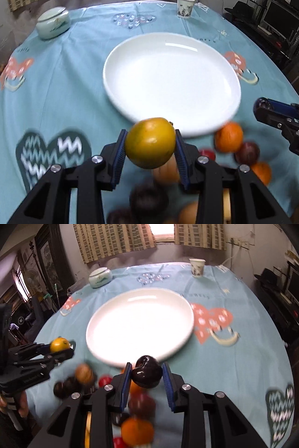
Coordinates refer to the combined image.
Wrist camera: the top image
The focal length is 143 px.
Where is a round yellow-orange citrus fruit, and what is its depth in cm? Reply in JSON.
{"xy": [151, 143], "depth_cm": 9.2}
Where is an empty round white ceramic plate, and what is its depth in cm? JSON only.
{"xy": [226, 102], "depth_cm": 22.8}
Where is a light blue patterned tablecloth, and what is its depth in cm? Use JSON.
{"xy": [57, 88], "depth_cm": 24.2}
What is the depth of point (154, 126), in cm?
10.0
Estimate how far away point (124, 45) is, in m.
0.28
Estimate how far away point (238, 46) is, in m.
0.38
